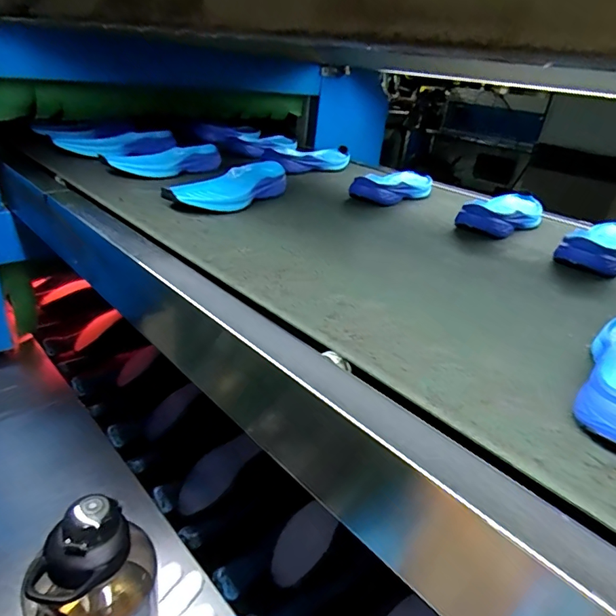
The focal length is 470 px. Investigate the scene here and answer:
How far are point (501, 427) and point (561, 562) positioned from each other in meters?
0.109

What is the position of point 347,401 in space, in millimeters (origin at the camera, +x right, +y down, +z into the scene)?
(29, 69, 344)

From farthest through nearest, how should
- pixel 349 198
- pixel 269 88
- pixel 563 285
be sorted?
pixel 269 88 → pixel 349 198 → pixel 563 285

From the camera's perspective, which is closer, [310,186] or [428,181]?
[310,186]

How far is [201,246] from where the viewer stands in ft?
1.867

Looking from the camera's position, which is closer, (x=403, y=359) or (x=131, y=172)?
(x=403, y=359)

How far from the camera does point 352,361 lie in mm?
397

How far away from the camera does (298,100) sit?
1204 mm

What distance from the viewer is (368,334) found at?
0.437 metres

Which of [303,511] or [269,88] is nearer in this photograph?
[303,511]

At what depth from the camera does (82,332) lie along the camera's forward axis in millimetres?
994

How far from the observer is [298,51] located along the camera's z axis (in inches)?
43.31

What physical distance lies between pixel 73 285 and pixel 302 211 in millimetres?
629

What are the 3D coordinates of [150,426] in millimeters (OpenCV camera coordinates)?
(-284, 214, 851)

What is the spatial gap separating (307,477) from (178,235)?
1.179ft

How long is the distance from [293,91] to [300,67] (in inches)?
2.29

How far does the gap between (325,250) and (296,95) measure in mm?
742

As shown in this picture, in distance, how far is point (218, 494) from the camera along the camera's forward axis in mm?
760

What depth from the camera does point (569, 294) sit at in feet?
1.880

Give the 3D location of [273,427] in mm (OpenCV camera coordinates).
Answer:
(-43, 148, 585)

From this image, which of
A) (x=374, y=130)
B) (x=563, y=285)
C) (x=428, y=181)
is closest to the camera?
(x=563, y=285)

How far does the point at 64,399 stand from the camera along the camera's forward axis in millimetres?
850

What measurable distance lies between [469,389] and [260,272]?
25.6 centimetres
